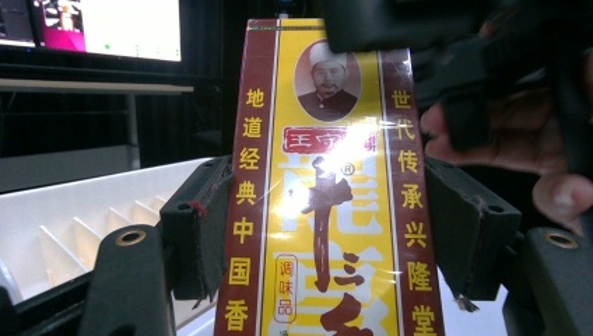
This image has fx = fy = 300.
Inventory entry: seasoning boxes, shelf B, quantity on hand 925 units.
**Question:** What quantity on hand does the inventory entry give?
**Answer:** 925 units

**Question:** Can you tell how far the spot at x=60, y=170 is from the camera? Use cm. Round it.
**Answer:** About 155 centimeters.

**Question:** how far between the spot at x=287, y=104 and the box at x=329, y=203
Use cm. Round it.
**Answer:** About 3 centimeters.

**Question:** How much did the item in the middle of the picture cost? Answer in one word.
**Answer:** Unknown

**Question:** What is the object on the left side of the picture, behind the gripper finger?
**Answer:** It is a white tray or box with dividers inside.

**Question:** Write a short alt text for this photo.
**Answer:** A yellow and dark red box with Chinese writing and an oval portrait stands between black gripper fingers.

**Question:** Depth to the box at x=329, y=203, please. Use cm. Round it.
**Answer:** About 8 centimeters.

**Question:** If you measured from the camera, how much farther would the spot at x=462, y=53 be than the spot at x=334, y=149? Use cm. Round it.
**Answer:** About 5 centimeters.

